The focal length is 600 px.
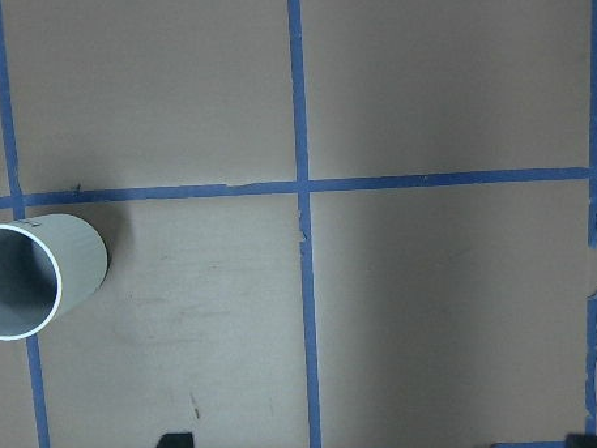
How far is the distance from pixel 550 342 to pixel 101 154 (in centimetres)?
40.7

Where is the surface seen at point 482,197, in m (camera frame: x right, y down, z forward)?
(0.151, -0.021, 0.490)

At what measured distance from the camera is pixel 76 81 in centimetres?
49.8

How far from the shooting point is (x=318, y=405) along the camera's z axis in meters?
0.522

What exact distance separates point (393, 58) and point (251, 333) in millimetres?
257

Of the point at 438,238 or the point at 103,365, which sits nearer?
the point at 438,238

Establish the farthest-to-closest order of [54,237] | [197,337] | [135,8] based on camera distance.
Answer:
[197,337] > [135,8] > [54,237]

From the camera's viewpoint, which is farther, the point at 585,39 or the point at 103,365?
the point at 103,365

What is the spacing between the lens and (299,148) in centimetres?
49.4

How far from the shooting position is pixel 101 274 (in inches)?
19.92

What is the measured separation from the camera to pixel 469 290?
1.642 feet

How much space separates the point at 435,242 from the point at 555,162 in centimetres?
11.7

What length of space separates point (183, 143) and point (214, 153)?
0.027 metres

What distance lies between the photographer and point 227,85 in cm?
49.1

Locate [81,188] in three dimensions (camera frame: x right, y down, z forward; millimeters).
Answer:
(-179, -29, 510)

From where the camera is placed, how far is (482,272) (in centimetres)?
49.8

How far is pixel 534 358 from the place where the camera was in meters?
0.505

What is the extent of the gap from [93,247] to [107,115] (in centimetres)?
10.8

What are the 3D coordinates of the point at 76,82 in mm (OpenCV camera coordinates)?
(-179, -114, 498)

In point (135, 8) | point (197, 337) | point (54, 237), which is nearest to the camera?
point (54, 237)

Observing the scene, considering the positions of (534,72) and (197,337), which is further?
(197,337)

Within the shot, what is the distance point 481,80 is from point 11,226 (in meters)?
0.367

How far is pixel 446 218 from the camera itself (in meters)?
0.494
